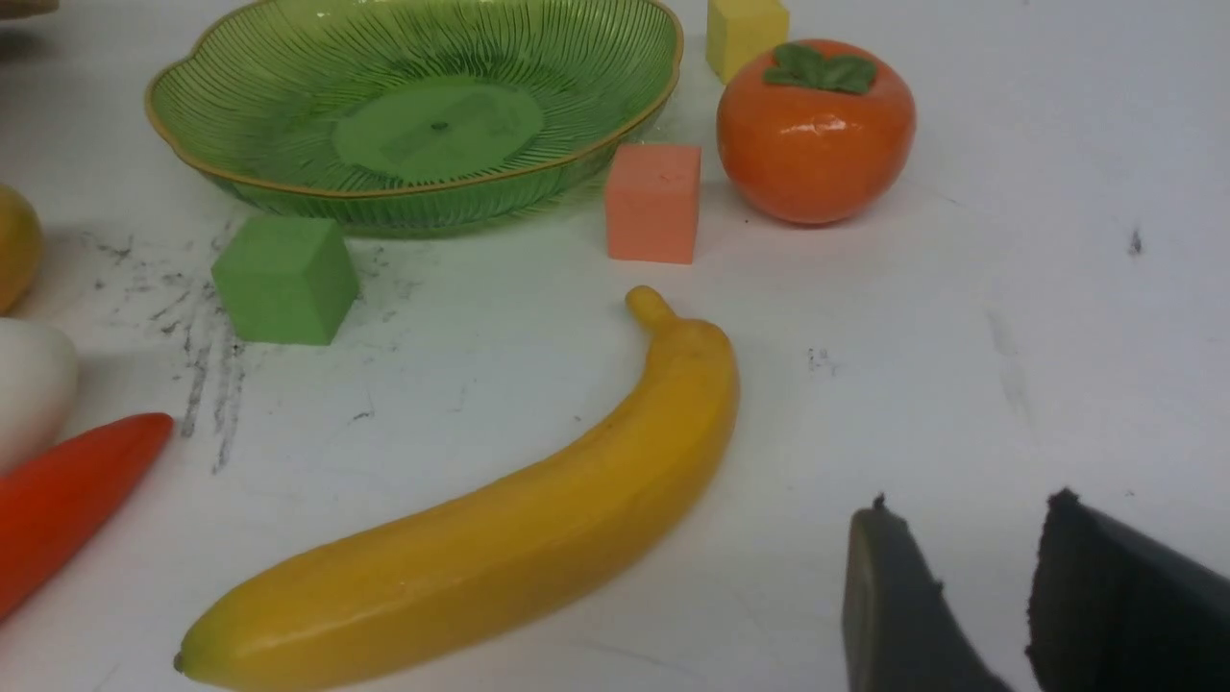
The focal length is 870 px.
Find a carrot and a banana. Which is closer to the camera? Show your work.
Carrot: pixel (65, 488), depth ≈ 25.3 cm
Banana: pixel (399, 594), depth ≈ 21.5 cm
Depths: 21.5 < 25.3
Closer to the camera: banana
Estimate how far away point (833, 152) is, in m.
0.33
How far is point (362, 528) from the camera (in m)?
0.27
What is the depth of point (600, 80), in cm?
45.3
